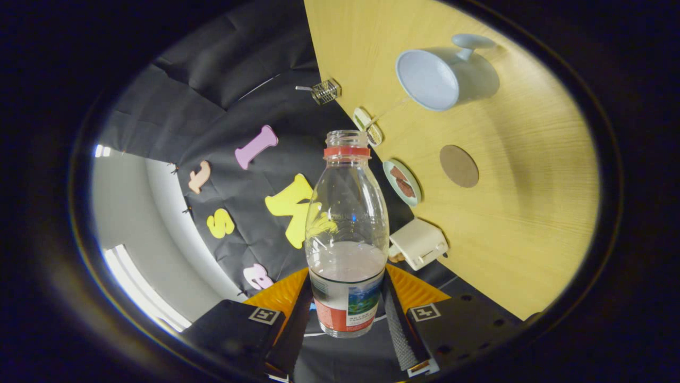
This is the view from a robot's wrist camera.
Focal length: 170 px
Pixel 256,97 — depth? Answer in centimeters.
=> 79
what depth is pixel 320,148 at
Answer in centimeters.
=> 79
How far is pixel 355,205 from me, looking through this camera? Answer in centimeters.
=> 10
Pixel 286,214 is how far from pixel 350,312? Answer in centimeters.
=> 80
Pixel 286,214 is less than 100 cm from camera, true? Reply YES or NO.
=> YES
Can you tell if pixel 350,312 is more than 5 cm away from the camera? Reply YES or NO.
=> YES
